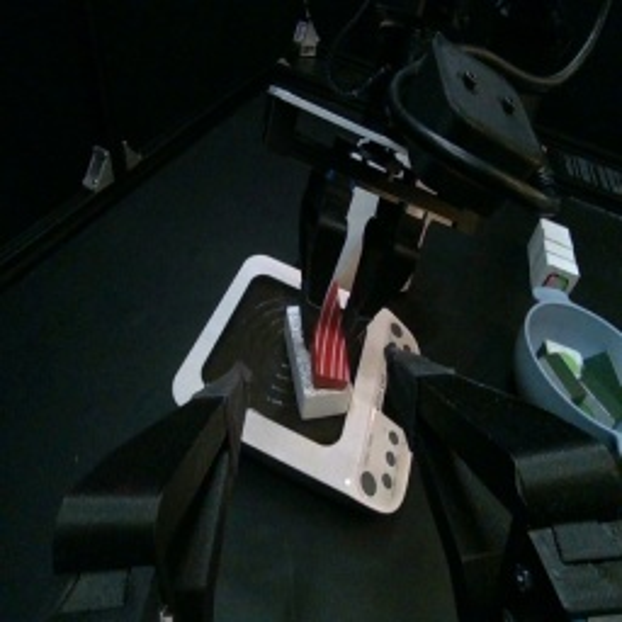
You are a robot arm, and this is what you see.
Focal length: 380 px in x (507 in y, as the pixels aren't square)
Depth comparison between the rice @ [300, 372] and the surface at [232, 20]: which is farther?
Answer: the surface at [232, 20]
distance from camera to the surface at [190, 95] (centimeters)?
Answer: 54.0 centimeters
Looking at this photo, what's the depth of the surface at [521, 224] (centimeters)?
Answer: 53.8 centimeters
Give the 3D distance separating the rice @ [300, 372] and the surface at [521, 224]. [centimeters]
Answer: 42.5 centimeters
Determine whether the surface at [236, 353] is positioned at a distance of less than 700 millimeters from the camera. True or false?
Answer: true
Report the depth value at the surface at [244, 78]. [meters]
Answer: 0.653 meters
